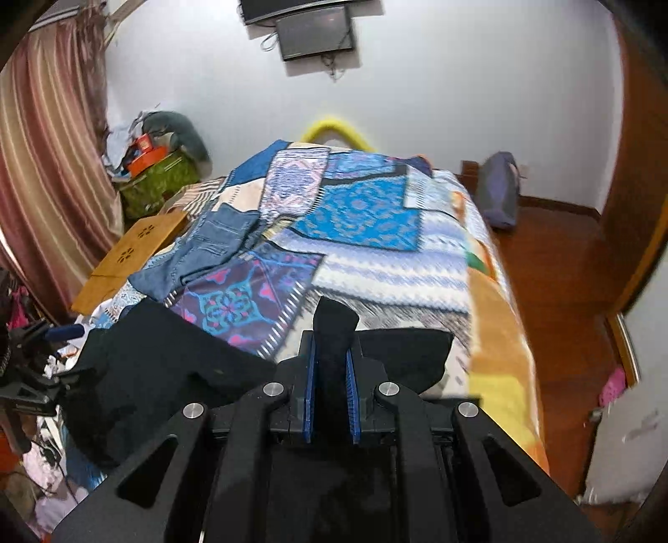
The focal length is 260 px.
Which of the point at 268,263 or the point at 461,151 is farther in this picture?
the point at 461,151

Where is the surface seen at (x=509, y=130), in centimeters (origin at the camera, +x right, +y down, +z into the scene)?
(109.4, -87.4, 106.1)

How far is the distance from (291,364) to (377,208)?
1.528 ft

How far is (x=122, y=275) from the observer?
62.8 centimetres

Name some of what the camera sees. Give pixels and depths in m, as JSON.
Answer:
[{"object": "black pants", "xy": [334, 334], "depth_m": 0.124}]

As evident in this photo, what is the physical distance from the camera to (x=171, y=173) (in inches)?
53.81

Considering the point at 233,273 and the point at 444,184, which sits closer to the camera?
the point at 233,273

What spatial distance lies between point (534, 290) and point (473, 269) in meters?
0.891

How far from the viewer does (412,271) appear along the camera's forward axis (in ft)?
1.235

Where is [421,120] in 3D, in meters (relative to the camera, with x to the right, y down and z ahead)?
(0.536, -0.890, 1.193)

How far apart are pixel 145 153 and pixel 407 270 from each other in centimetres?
162.0

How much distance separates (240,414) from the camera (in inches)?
2.52

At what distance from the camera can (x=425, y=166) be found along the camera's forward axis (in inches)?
28.93

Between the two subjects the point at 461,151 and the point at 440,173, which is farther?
the point at 461,151

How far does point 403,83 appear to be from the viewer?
105.7 centimetres

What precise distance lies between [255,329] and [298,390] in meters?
0.270

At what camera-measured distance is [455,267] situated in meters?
0.362

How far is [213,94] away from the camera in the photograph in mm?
1219
